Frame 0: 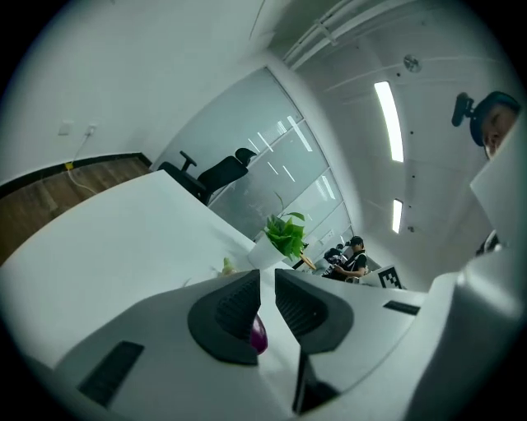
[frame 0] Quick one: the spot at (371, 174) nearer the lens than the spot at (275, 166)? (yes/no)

No

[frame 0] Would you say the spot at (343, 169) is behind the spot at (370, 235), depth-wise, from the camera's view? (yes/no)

No

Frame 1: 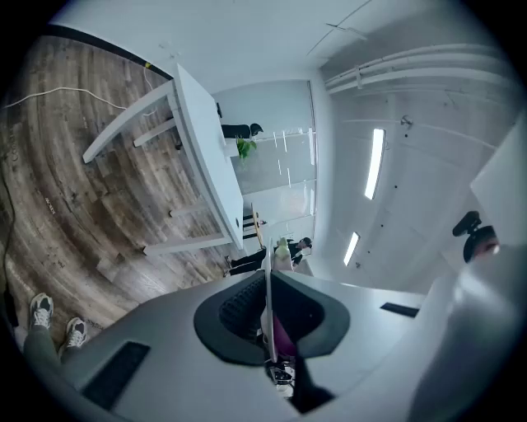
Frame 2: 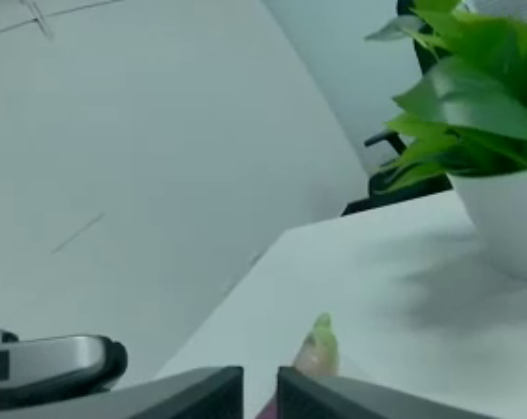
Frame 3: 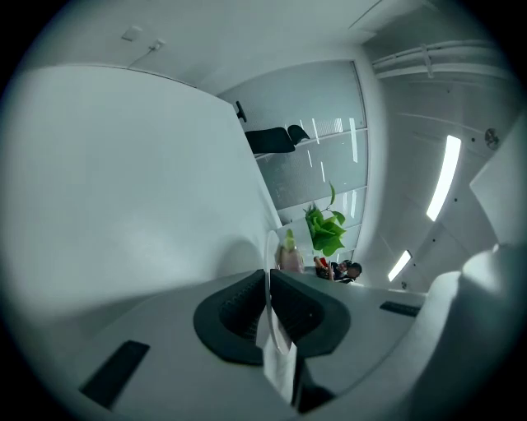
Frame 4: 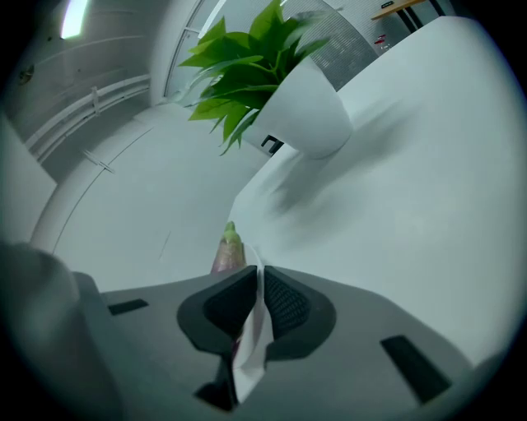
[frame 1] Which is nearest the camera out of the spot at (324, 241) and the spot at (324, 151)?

spot at (324, 151)

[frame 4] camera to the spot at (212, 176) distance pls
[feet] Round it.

5

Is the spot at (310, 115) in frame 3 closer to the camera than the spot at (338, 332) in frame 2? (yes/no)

No

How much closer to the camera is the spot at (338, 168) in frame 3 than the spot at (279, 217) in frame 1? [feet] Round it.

5

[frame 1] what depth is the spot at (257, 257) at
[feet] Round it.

7

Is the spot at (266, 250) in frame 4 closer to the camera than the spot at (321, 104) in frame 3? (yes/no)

Yes

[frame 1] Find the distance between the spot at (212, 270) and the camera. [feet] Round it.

5

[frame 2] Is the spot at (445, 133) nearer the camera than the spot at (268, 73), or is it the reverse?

spot at (445, 133)

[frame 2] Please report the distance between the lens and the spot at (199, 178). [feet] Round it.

5

